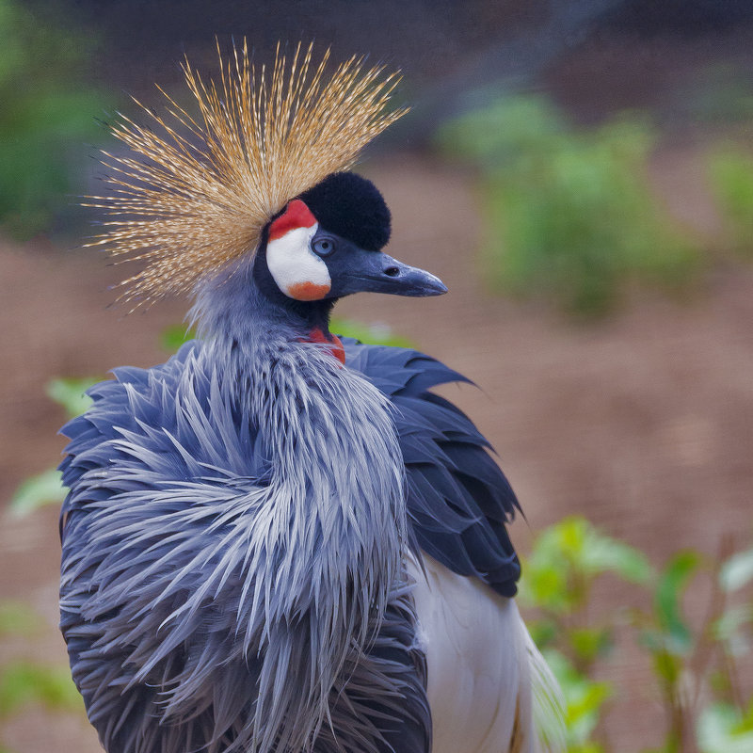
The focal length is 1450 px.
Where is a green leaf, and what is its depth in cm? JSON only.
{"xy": [674, 596], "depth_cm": 95.5}
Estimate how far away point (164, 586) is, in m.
0.75
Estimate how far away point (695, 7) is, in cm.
124.1
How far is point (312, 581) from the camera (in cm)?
73.7
